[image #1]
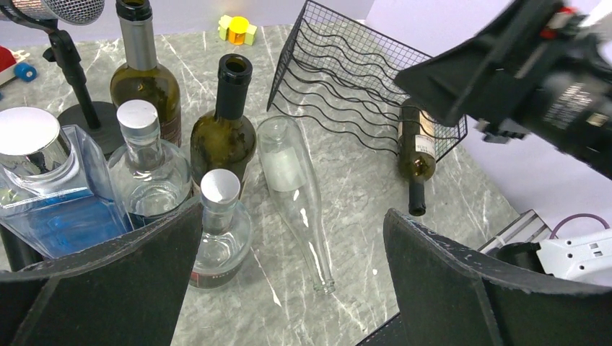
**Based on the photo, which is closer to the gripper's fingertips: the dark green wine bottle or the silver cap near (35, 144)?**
silver cap

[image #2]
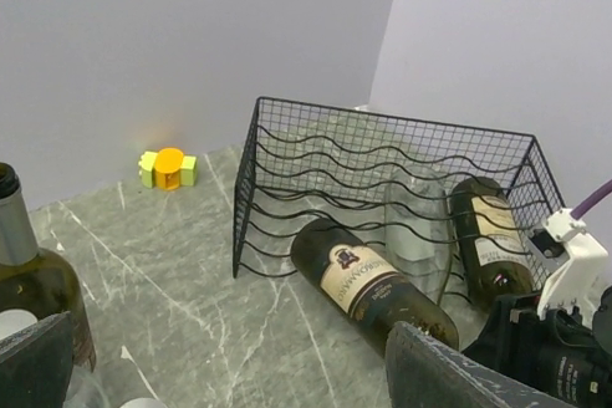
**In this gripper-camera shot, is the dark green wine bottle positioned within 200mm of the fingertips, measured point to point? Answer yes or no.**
no

